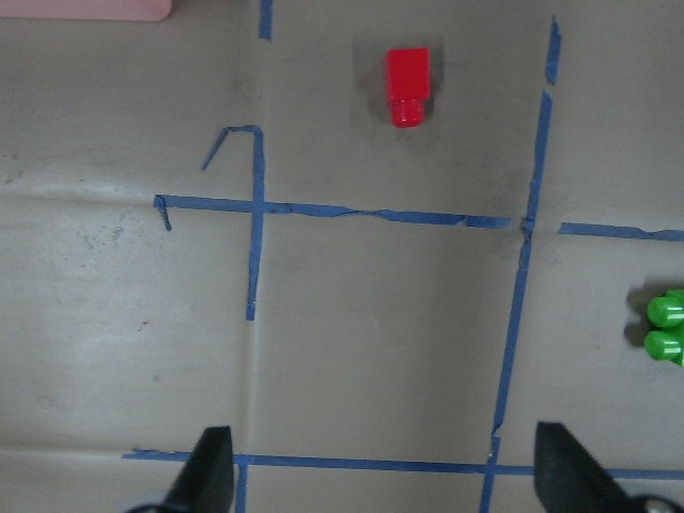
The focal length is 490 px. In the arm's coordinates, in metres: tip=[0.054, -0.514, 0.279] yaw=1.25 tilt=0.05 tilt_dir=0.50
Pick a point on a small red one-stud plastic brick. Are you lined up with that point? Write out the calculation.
Small red one-stud plastic brick: pixel (407, 63)
Spot straight below the gripper: (346, 281)
Gap right in the picture ≈ 0.047 m
Gap up in the picture ≈ 0.177 m
Picture right, in the arm's axes = (cos(yaw), sin(yaw)) = (cos(1.25), sin(1.25)) = (0.315, 0.949)
Picture up, in the arm's axes = (-sin(yaw), cos(yaw)) = (-0.949, 0.315)
Move = gap right * picture right + gap up * picture up = 0.047 * (0.315, 0.949) + 0.177 * (-0.949, 0.315) = (-0.153, 0.100) m
Target = tip + move = (0.054, -0.514) + (-0.153, 0.100) = (-0.099, -0.414) m
Distance to move = sqrt((-0.153)^2 + 0.100^2) = 0.183 m
Lined up (within 0.02 m)? 0.183 >= 0.02, so no
